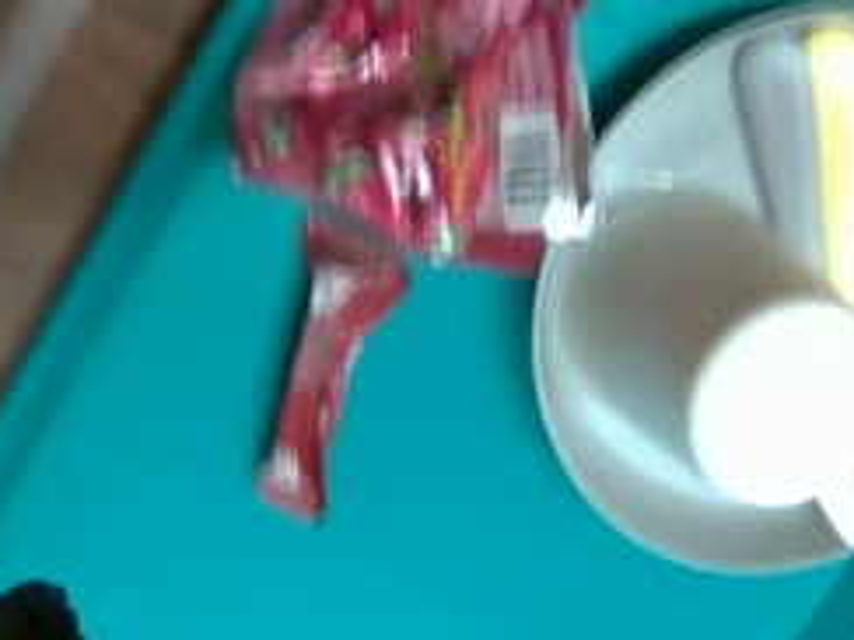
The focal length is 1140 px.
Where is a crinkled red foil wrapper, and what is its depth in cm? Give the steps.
Location: (411, 85)
Edges: (235, 139), (588, 147)
Apparent span = sqrt((588 - 235)^2 + (147 - 139)^2) = 353 px
True span: about 9.6 cm
Distance from the camera = focal length * true span / apparent span = 1140 * 9.6 / 353 = 31.0 cm
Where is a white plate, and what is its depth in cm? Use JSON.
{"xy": [673, 148], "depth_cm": 34.3}
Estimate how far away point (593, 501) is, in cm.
35.6
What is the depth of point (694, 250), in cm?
30.9
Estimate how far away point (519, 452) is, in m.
0.367
